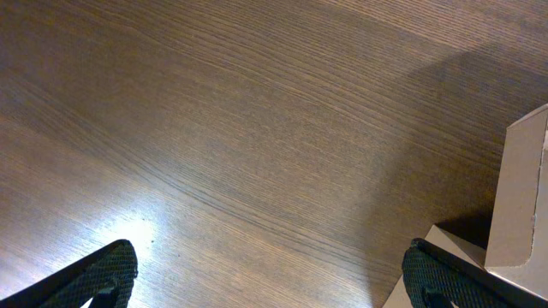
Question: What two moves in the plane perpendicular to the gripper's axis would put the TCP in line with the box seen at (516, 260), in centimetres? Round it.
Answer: right: 16 cm, down: 7 cm

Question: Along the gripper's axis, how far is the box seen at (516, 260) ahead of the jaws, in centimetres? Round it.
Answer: about 6 cm

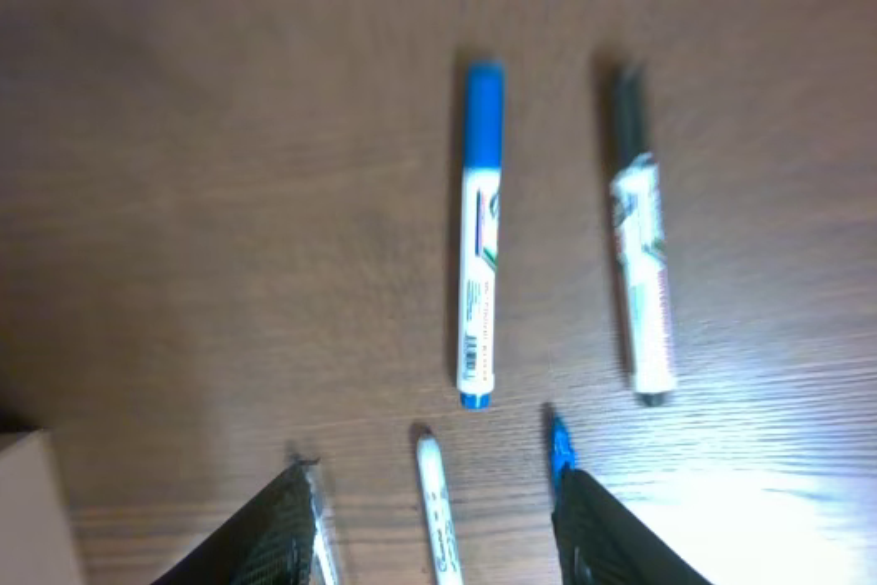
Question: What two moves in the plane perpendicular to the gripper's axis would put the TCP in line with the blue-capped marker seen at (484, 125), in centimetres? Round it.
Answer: right: 2 cm, up: 4 cm

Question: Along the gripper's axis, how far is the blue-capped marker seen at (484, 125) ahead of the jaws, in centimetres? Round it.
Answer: about 15 cm

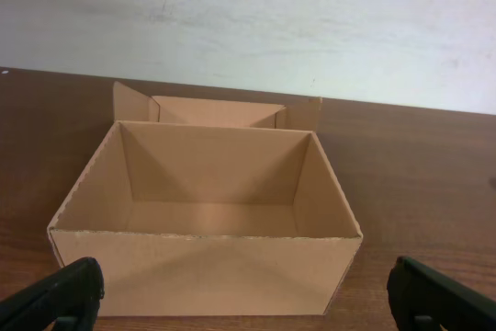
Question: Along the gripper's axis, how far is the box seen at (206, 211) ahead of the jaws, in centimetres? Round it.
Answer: about 20 cm

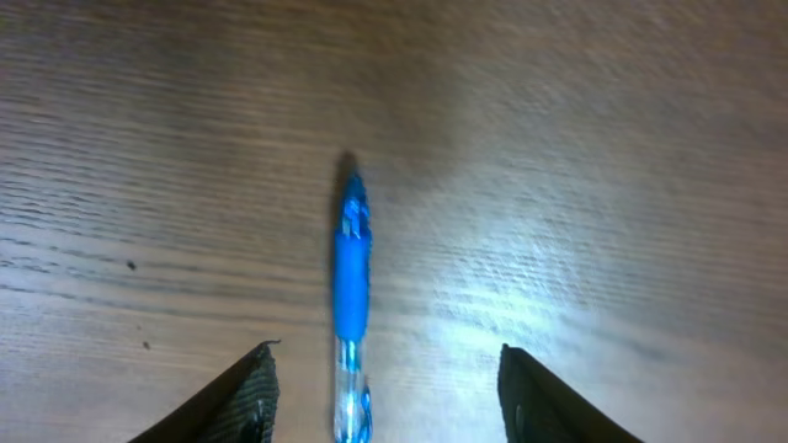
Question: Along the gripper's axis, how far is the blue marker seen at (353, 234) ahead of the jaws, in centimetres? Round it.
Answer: about 4 cm

